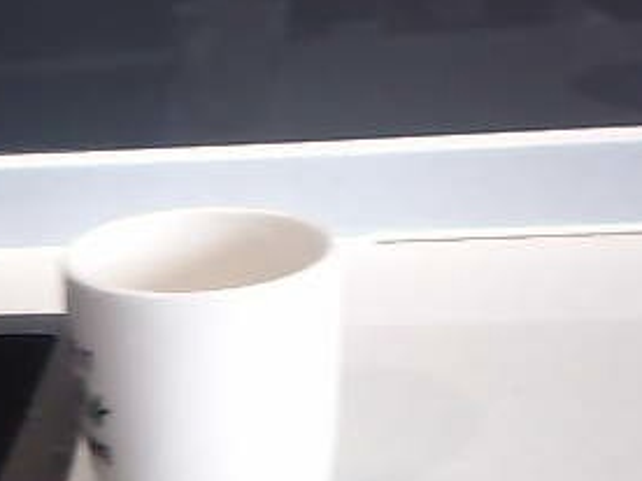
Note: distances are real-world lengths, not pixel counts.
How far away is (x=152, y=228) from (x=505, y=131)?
0.32 m

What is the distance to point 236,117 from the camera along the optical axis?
608 millimetres

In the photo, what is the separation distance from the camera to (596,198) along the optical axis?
2.046ft

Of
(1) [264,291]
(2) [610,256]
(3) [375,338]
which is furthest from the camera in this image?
(2) [610,256]

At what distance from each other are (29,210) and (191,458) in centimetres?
32.5

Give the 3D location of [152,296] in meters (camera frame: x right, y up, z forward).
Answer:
(-0.046, -0.015, 0.288)

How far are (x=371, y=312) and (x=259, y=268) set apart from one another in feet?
0.53

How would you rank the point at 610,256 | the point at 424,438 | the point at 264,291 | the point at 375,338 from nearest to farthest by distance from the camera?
the point at 264,291 < the point at 424,438 < the point at 375,338 < the point at 610,256

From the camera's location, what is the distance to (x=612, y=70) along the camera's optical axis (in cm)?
62.4

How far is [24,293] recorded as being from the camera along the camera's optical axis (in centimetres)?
53.7

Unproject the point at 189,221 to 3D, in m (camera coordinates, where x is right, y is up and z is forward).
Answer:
(-0.045, 0.007, 0.364)

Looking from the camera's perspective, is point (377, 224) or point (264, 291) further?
point (377, 224)

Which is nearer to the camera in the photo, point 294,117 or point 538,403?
point 538,403

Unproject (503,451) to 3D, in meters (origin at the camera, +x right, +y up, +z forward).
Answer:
(0.065, -0.076, 0.388)

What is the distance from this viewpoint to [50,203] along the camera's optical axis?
0.59 metres

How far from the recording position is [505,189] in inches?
24.29

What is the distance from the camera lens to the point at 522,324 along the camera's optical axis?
19.70 inches

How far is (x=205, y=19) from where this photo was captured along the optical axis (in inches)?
23.22

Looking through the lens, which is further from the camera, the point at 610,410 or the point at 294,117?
the point at 294,117

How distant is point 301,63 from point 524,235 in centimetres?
15.8

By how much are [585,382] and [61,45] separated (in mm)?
331

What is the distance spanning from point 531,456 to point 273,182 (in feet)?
0.87

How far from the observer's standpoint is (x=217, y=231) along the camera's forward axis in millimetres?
365
